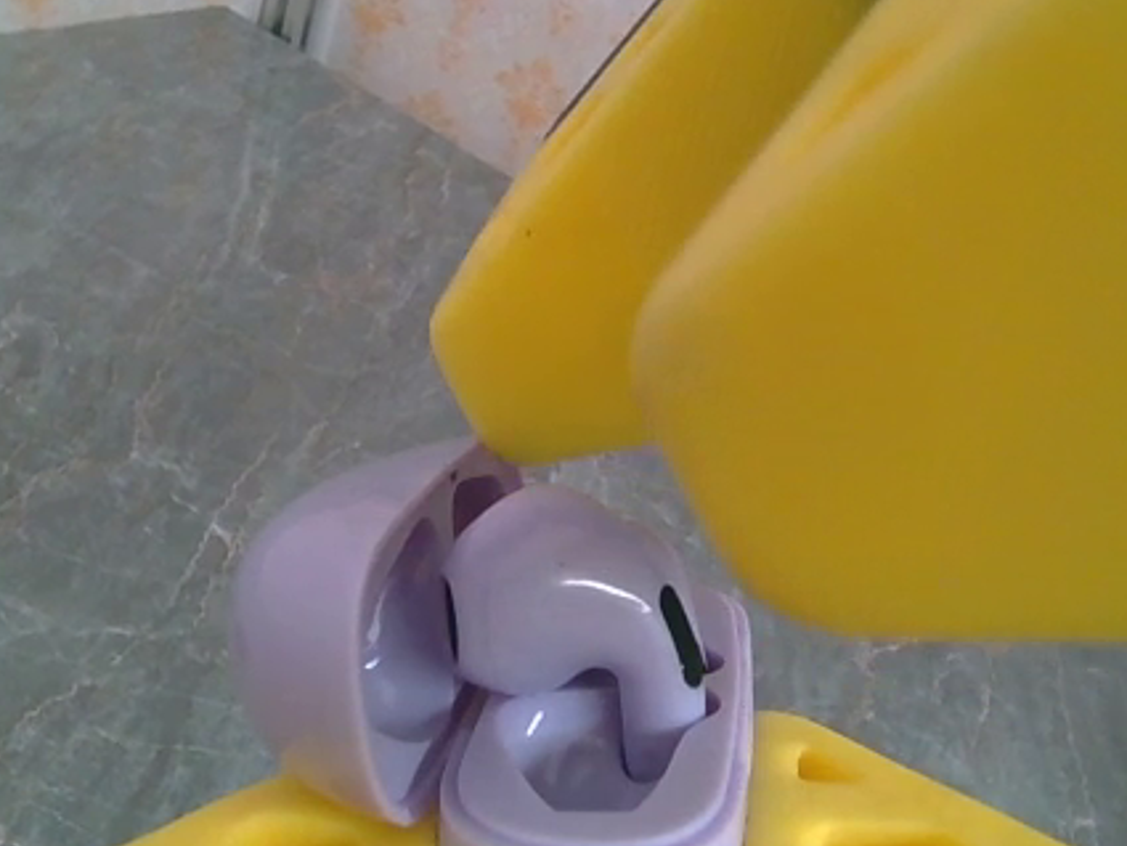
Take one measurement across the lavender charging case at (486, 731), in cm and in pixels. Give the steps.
True span ≈ 3.3 cm
Edges: (261, 731), (751, 731)
Span in pixels = 751 - 261 = 490 px
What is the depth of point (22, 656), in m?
0.31
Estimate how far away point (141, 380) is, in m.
0.42
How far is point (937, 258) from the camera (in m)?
0.04
